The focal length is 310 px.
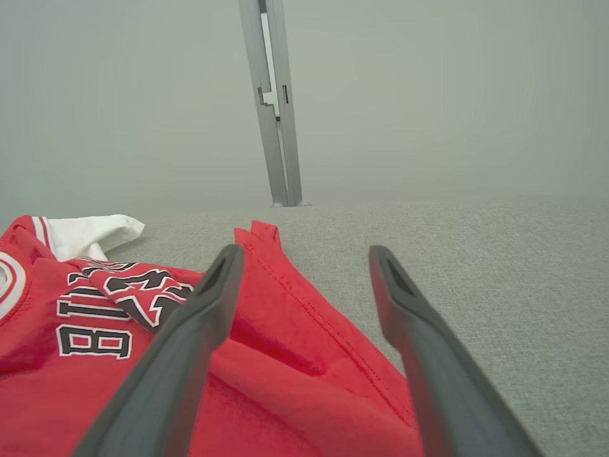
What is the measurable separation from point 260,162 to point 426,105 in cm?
37.2

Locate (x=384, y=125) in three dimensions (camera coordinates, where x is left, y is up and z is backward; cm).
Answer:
(-16.9, 21.5, -66.2)

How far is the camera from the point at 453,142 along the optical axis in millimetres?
665

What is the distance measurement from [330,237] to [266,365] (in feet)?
0.641

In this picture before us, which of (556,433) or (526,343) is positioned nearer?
(556,433)

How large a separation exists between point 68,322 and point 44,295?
0.048 metres

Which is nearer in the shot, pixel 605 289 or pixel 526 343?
pixel 526 343

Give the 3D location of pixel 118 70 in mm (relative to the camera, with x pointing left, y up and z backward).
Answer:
(402, 343, -654)

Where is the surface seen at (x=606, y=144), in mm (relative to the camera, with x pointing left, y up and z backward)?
(-620, 173, -638)

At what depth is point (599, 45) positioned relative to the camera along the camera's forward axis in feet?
1.827

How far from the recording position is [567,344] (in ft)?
0.715

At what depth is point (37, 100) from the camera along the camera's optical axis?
702 mm

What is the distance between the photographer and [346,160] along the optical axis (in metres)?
0.706

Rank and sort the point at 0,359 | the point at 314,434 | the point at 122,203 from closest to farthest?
the point at 314,434 → the point at 0,359 → the point at 122,203

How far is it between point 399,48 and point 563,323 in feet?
1.782

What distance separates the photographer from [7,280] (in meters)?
0.289

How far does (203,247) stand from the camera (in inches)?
14.24

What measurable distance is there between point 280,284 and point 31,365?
0.202 m

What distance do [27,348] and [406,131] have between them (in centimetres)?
67.8

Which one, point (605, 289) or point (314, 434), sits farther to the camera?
point (605, 289)

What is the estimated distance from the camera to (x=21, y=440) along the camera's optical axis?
0.586ft

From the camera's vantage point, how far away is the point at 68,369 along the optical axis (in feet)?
0.738

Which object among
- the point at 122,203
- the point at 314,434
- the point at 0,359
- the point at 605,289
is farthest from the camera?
the point at 122,203
